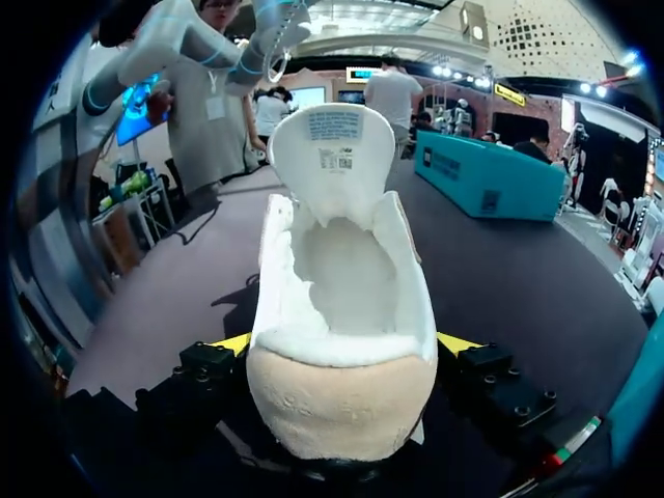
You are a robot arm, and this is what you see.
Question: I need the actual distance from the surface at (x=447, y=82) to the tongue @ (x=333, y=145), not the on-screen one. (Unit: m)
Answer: 7.04 meters.

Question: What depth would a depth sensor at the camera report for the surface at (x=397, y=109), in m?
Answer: 1.66 meters.

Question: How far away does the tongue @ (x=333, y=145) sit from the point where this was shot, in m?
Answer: 0.12 meters.

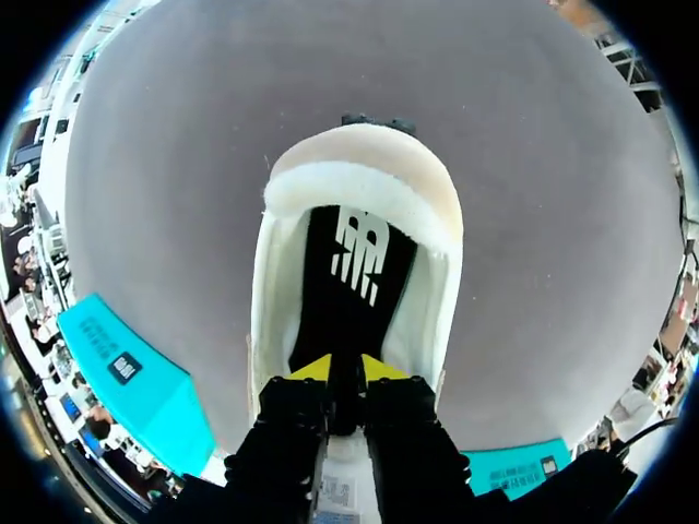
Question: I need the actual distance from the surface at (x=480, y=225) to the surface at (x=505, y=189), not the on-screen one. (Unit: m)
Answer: 0.04 meters.

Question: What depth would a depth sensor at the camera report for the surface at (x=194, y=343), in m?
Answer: 0.23 meters.

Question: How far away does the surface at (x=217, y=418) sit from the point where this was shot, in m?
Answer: 0.30 meters.

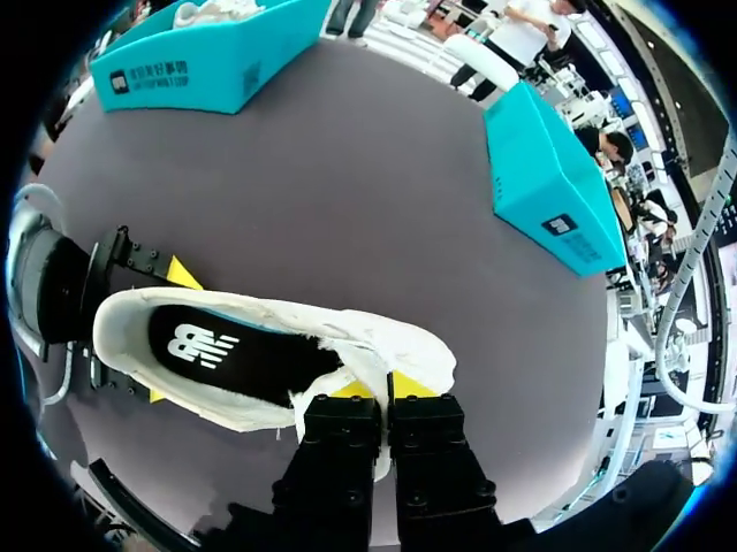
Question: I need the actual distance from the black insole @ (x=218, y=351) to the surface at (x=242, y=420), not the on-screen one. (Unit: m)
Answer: 0.06 meters.

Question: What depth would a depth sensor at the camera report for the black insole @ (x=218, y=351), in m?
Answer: 0.15 meters.

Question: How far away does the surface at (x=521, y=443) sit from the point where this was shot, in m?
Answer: 0.30 meters.

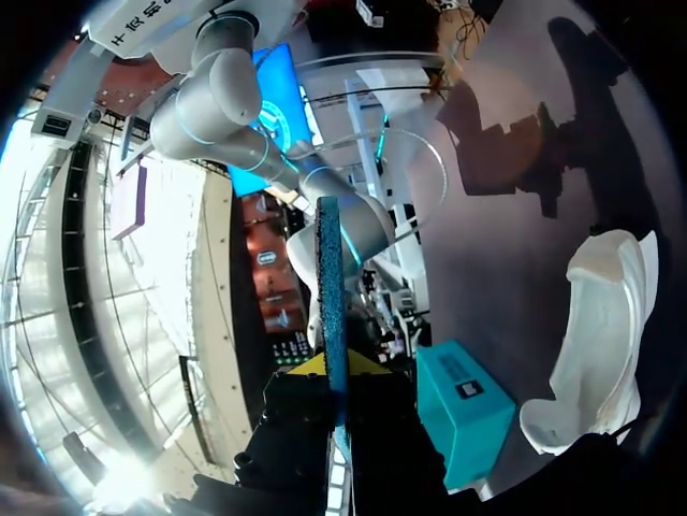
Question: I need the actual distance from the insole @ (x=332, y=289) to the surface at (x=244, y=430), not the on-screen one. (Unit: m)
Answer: 7.44 meters.

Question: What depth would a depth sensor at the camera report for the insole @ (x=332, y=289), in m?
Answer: 0.08 meters.

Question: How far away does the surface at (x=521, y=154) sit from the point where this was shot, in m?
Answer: 0.23 meters.

